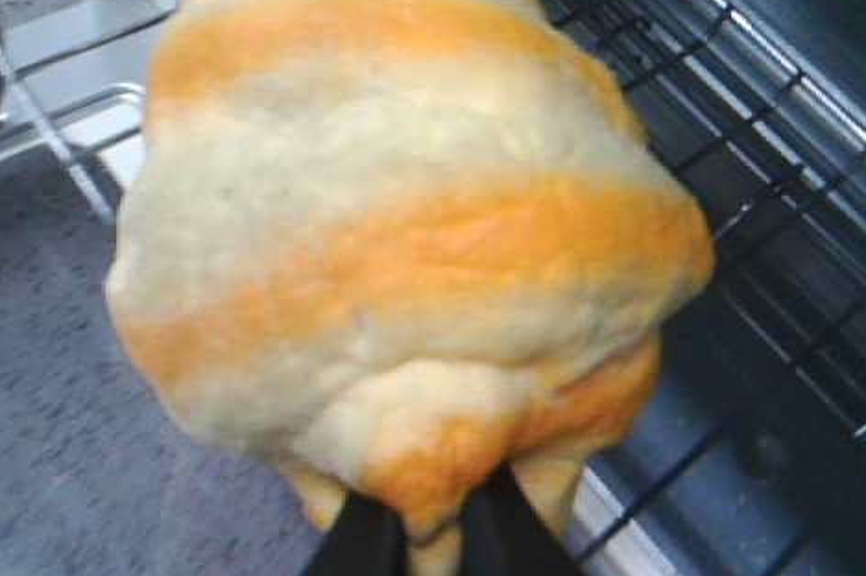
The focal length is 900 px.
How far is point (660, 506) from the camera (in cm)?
22.8
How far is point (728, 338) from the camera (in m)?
0.27
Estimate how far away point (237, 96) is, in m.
0.12
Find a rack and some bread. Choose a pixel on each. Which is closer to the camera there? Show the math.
Rack: at (789, 168), depth ≈ 29.6 cm
Bread: at (408, 253), depth ≈ 11.1 cm
Compare the depths: 11.1 < 29.6
Closer: bread
